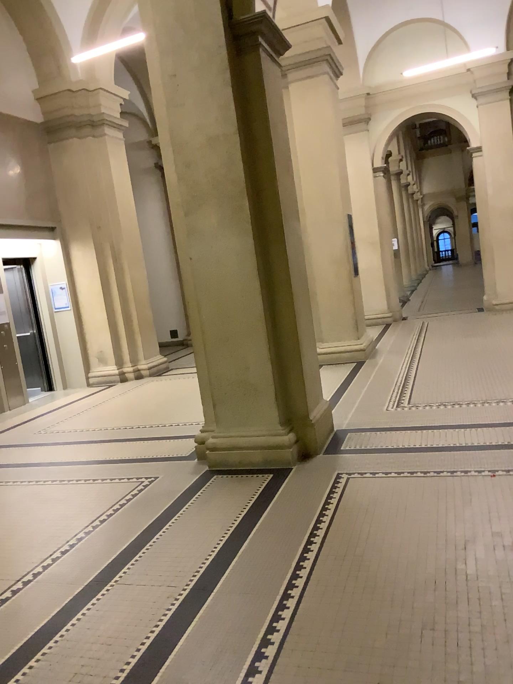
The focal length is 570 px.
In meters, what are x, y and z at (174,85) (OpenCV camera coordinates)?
(-0.59, -1.81, 4.11)

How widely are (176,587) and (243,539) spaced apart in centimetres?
50

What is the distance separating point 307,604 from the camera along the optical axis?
241 centimetres

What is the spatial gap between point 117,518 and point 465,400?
3.09 meters

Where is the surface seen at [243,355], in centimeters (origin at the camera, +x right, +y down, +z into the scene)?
(-9, 16, 426)

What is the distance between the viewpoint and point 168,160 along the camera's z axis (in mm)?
4262

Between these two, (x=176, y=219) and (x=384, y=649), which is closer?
(x=384, y=649)

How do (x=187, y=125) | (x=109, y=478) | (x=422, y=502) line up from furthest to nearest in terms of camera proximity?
(x=109, y=478), (x=187, y=125), (x=422, y=502)

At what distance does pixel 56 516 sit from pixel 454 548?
2.56 metres

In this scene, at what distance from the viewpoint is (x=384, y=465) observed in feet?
12.6

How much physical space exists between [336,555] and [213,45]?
11.2 feet

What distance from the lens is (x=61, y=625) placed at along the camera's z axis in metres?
2.55

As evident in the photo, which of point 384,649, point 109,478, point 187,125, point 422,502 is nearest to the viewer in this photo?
point 384,649

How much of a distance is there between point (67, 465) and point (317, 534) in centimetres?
277

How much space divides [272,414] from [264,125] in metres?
2.13

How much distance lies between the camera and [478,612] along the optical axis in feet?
7.20

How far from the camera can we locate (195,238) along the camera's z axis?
4254 mm

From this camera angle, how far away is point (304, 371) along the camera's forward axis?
439 cm

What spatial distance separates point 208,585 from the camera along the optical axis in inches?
106

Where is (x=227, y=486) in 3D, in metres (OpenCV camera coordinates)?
(-0.19, 1.04, 3.90)

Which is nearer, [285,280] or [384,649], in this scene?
[384,649]

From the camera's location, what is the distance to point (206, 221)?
4.19 metres
